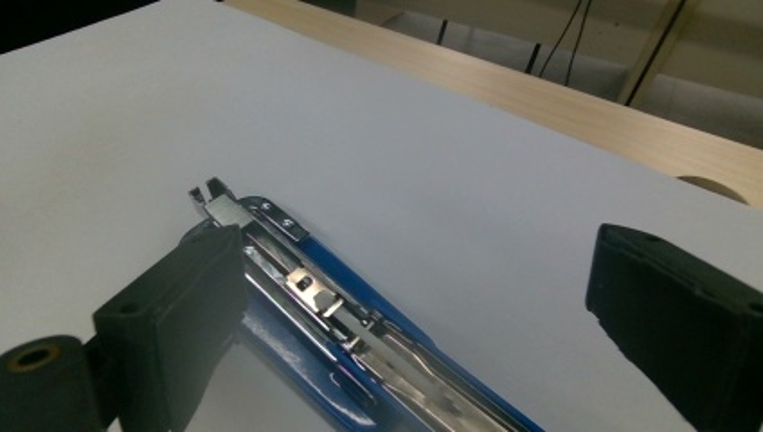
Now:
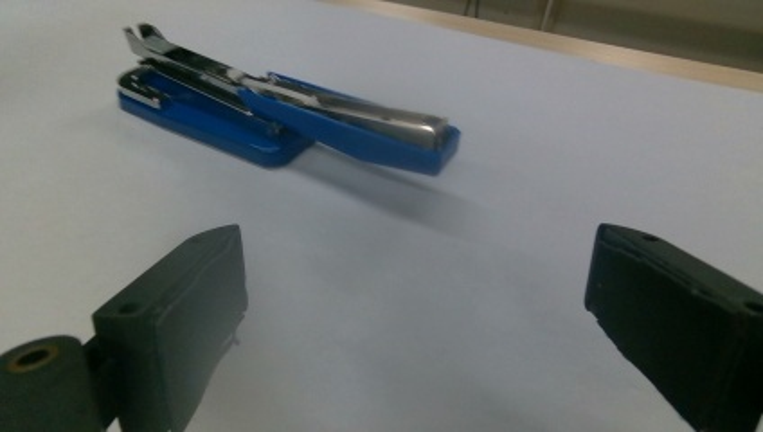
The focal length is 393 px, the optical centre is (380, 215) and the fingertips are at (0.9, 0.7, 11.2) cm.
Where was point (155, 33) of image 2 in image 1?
[226, 191]
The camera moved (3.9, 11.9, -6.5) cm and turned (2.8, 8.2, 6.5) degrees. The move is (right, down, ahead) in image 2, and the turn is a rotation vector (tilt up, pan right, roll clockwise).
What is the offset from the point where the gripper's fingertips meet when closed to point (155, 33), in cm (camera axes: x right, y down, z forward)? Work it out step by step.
Match in image 1: (226, 191)
Lens distortion: small
With the camera's turn undone = (226, 191) rotated by (-2.8, -8.2, -6.5) degrees = (156, 231)
Parallax in y = 231 - 33 = 198 px
Pixels from centre = 231 - 215 = 16 px
Depth = (focal length * move down - pixels from centre * move ahead) / parallax = (393 * 11.9 - 16 * (-6.5)) / 198 = (4676.7 - (-104)) / 198 = 4780.7 / 198 = 24.1 cm
Right of the camera: about -14.0 cm
Down from the camera: about -11.3 cm
Offset = (right, down, depth) - fingertips = (-14.0, -11.3, 24.1) - (0.9, 0.7, 11.2) = (-14.9, -12.0, 12.9) cm
Is that point where the fingertips would close? no
